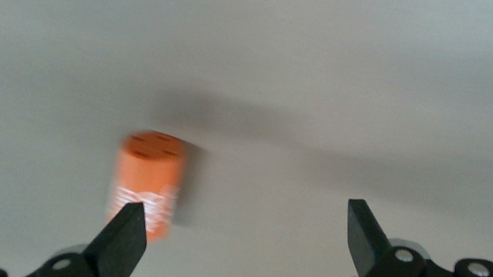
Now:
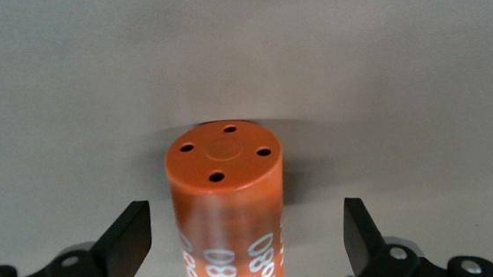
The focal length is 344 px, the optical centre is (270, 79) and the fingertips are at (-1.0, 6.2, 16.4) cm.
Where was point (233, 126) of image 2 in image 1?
[165, 138]
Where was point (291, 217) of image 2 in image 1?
[184, 206]
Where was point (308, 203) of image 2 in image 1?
[199, 201]
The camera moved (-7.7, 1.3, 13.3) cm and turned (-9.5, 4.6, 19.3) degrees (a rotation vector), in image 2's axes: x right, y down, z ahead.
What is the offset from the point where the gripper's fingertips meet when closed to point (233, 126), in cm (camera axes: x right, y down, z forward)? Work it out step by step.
Same point in image 1: (165, 138)
Lens distortion: small
With the camera's turn undone = (165, 138) rotated by (9.5, -4.6, -19.3) degrees = (154, 118)
Parallax in x = 154 − 233 = -79 px
Pixels from centre = 154 − 270 = -116 px
Depth = (focal length × move right − pixels from centre × move ahead) / parallax = (344 × (-7.7) − (-116) × 13.3) / (-79) = (-2648.8 − (-1542.8)) / (-79) = -1106 / (-79) = 14.0 cm
Right of the camera = (x − centre x) × depth / focal length = (233 − 270) × 14.0 / 344 = -1.5 cm
Down from the camera = (y − centre y) × depth / focal length = (126 − 79) × 14.0 / 344 = 1.9 cm
From the fingertips = (right, down, depth) − fingertips = (-1.5, 1.9, 14.0) − (-1.0, 6.2, 16.4) = (-0.5, -4.3, -2.4) cm
Would closing now pinch that exact spot? no
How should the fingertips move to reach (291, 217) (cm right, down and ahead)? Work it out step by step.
Same point in image 1: (184, 206)
Lens distortion: small
With the camera's turn undone = (184, 206) rotated by (9.5, -4.6, -19.3) degrees = (196, 172)
Parallax in x = 196 − 291 = -95 px
Pixels from centre = 196 − 270 = -74 px
Depth = (focal length × move right − pixels from centre × move ahead) / parallax = (344 × (-7.7) − (-74) × 13.3) / (-95) = (-2648.8 − (-984.2)) / (-95) = -1664.6 / (-95) = 17.5 cm
Right of the camera = (x − centre x) × depth / focal length = (291 − 270) × 17.5 / 344 = 1.1 cm
Down from the camera = (y − centre y) × depth / focal length = (217 − 79) × 17.5 / 344 = 7.0 cm
From the fingertips = (right, down, depth) − fingertips = (1.1, 7.0, 17.5) − (-1.0, 6.2, 16.4) = (2.1, 0.8, 1.1) cm
Would closing now pinch that exact spot? maybe
